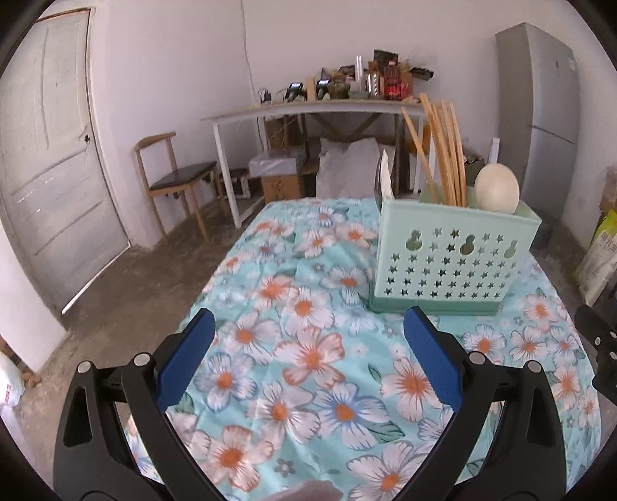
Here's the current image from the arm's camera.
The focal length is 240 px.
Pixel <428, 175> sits 0.23 metres from the camera.
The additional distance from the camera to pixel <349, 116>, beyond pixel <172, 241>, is 0.44 metres.
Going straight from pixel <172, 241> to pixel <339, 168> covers 1.21 metres.
